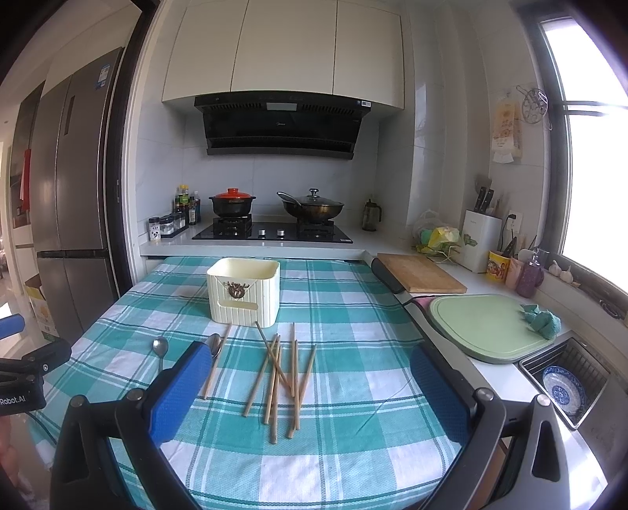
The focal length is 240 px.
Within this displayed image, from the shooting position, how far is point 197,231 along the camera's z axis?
118.5cm

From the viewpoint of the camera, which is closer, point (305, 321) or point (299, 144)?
point (305, 321)

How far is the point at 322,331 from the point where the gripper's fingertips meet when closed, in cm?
44.0

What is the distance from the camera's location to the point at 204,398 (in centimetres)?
33.4

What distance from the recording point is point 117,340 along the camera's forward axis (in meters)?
0.414

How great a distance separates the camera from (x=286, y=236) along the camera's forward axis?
1.149m

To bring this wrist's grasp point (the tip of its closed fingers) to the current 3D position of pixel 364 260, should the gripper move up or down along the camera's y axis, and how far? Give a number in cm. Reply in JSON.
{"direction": "up", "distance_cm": 8.3}

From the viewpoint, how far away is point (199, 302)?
0.627 m

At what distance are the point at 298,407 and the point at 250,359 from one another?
0.493 feet

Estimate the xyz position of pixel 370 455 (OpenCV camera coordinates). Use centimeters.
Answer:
(8.6, 26.0, 25.9)

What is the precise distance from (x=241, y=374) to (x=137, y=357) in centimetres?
23.5

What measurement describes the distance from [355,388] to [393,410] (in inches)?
3.20

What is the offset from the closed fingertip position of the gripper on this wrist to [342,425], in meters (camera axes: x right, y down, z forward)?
(0.049, 0.200, 0.184)

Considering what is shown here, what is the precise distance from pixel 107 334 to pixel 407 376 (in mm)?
691

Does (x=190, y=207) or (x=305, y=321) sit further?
(x=190, y=207)

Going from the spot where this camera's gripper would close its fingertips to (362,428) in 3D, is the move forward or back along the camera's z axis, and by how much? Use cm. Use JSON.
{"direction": "forward", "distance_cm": 17.7}

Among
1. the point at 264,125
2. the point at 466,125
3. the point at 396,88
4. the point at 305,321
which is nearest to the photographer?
the point at 305,321

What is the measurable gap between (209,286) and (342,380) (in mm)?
352

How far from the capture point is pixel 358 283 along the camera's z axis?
0.832m

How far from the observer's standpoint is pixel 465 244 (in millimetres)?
885

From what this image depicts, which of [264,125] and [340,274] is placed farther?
[264,125]

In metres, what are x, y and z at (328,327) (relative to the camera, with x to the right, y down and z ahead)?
(0.046, 0.136, 0.568)

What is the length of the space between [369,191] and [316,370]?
132.8 cm

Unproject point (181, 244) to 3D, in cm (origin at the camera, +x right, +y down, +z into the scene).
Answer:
(-55.8, -11.6, 94.5)

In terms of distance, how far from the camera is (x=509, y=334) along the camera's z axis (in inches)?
15.83

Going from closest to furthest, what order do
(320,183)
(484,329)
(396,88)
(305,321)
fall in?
(484,329)
(305,321)
(396,88)
(320,183)

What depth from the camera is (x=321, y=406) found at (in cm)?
35.1
